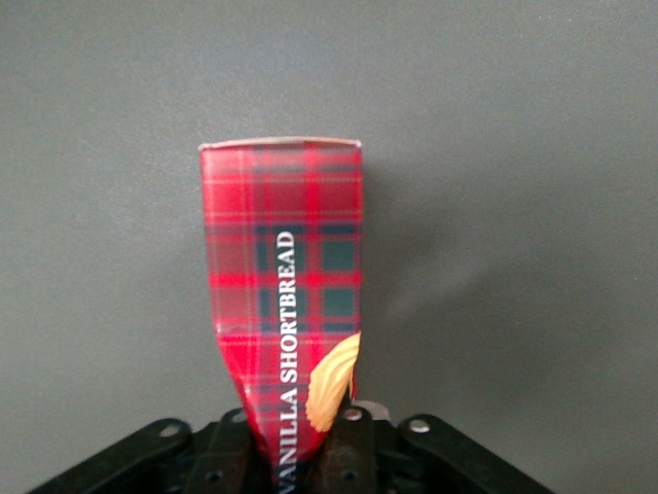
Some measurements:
camera range to the box at (283, 267) (millimetres) = 97
the spot at (161, 453) depth value (millimetres) = 101
the spot at (433, 437) depth (millimetres) = 103
dist the spot at (433, 437) to the box at (283, 267) (millimetres) = 59
depth reading for the spot at (139, 381) (millimetres) = 202
